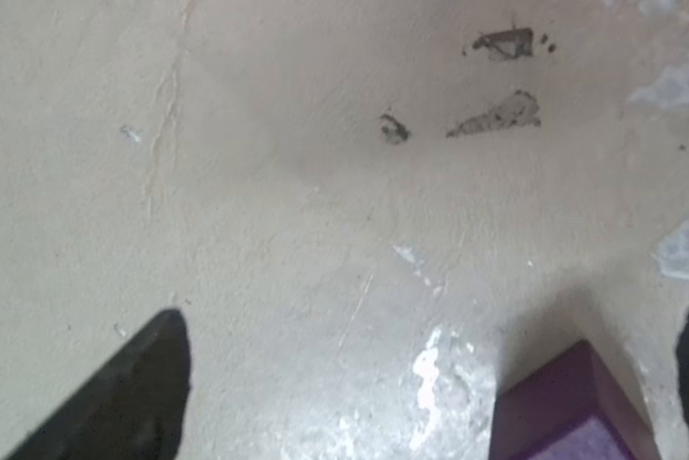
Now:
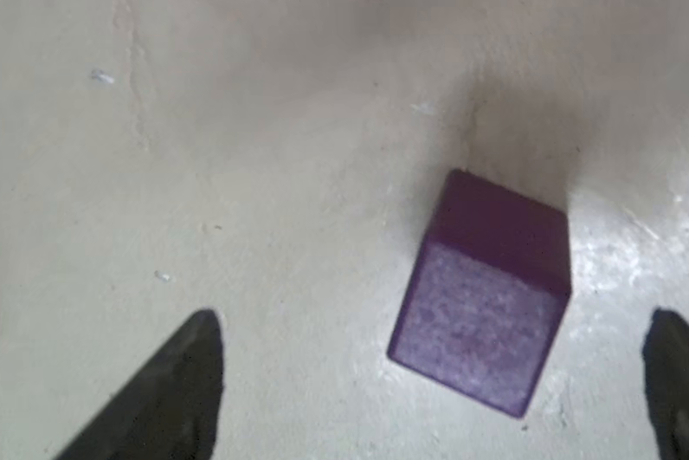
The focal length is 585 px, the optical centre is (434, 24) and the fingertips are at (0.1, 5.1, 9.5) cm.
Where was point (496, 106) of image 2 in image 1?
[466, 271]
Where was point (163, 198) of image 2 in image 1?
[146, 259]
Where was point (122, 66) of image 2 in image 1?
[152, 130]
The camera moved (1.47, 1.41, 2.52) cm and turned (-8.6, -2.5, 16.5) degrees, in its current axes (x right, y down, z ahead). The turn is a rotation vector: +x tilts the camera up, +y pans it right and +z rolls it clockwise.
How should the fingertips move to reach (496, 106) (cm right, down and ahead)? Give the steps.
In image 1: (466, 271)
Lens distortion: small, but non-square pixels can throw off triangulation
Estimated depth ≈ 13.8 cm
Right of the camera = (x − centre x) × depth ÷ focal length = (496 − 434) × 13.8 ÷ 585 = 1.5 cm
Down from the camera = (y − centre y) × depth ÷ focal length = (106 − 24) × 13.8 ÷ 585 = 1.9 cm
Offset = (right, down, depth) − fingertips = (1.5, 1.9, 13.8) − (0.1, 5.1, 9.5) = (1.4, -3.2, 4.3) cm
Would closing now pinch that exact spot? no
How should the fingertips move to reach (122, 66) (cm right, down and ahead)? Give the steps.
In image 1: (152, 130)
Lens distortion: small
With the camera's turn undone = (152, 130) rotated by (8.6, 2.5, -16.5) degrees = (216, 110)
Parallax in x = 216 − 122 = 94 px
Pixels from centre = 216 − 434 = -218 px
Depth = (focal length × move right − pixels from centre × move ahead) ÷ parallax = (585 × 1.47 − (-218) × 2.52) ÷ 94 = (859.95 − (-549.36)) ÷ 94 = 1409.31 ÷ 94 = 15.0 cm
Right of the camera = (x − centre x) × depth ÷ focal length = (122 − 434) × 15.0 ÷ 585 = -8.0 cm
Down from the camera = (y − centre y) × depth ÷ focal length = (66 − 24) × 15.0 ÷ 585 = 1.1 cm
Offset = (right, down, depth) − fingertips = (-8.0, 1.1, 15.0) − (0.1, 5.1, 9.5) = (-8.1, -4.0, 5.5) cm
Would closing now pinch that exact spot? no
